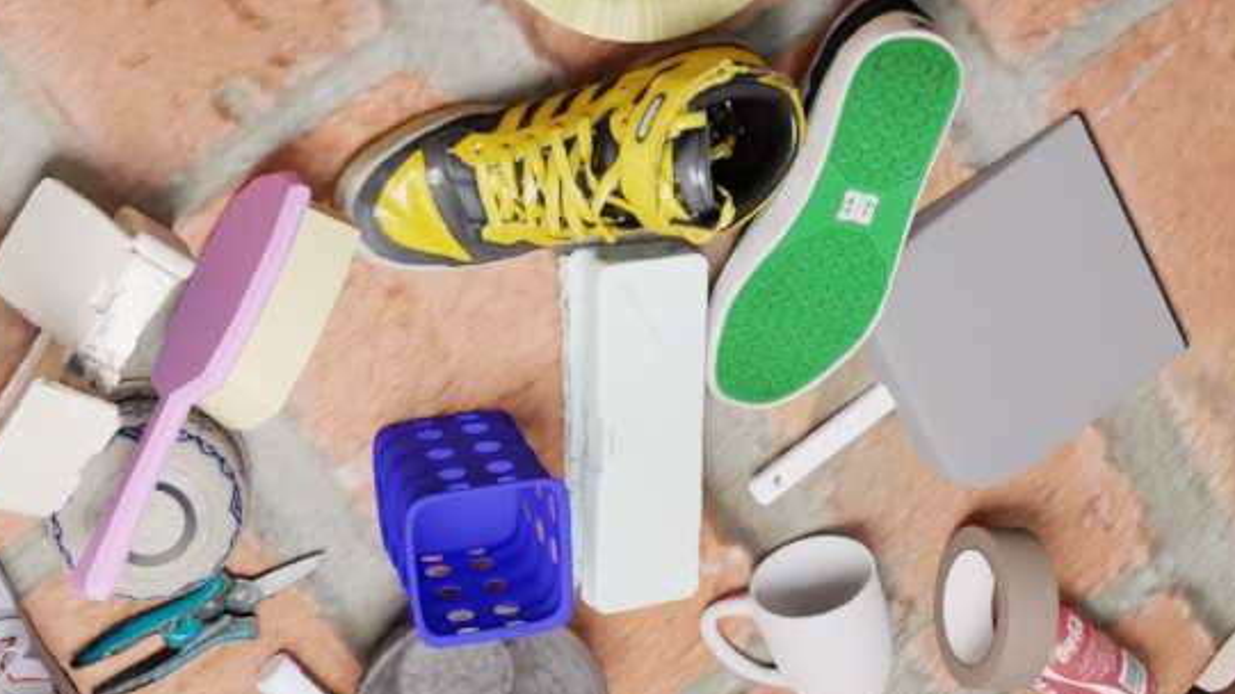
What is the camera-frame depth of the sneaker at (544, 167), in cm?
103.1
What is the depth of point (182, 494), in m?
1.050
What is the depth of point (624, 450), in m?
1.092
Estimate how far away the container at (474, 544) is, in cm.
109.3
